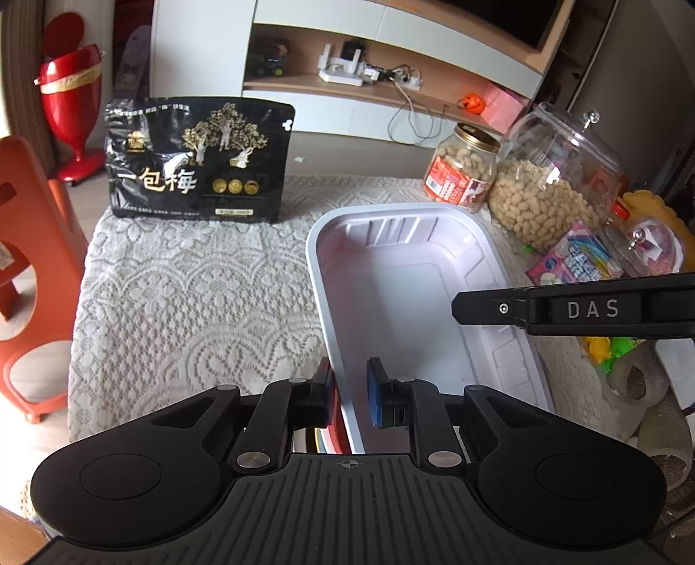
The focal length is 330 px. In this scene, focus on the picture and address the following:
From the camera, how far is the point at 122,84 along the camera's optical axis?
43.93 inches

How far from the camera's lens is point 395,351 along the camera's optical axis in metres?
0.18

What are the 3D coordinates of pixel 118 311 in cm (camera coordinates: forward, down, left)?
(27.4, 2.6, 23.8)

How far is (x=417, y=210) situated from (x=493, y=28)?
2.05 metres

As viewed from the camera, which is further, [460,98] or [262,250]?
[460,98]

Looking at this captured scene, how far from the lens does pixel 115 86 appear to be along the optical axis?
1.10 meters

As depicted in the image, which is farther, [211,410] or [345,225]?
[345,225]

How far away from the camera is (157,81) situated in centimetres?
107.6

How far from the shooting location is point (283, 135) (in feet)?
1.13

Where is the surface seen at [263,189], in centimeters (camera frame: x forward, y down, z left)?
(37.1, -11.7, 10.2)

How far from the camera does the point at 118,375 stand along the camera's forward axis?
23.6 centimetres

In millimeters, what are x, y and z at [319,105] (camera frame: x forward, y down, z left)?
(1448, -907, 144)

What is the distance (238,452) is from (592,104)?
10.881 feet

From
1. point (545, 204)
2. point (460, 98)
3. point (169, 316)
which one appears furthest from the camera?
point (460, 98)

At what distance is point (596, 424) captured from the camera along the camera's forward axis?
1.053ft

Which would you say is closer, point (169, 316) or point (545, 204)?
point (169, 316)

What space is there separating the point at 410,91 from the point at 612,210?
5.238ft

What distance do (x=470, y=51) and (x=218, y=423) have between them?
1945 millimetres

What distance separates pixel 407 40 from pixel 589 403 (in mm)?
1645

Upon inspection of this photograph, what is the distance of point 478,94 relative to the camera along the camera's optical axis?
6.040ft

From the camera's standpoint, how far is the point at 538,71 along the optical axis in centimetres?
148.1

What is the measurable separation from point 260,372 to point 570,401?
390mm

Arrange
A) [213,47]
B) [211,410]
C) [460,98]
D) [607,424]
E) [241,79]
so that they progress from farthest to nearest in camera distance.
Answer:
1. [460,98]
2. [241,79]
3. [213,47]
4. [607,424]
5. [211,410]
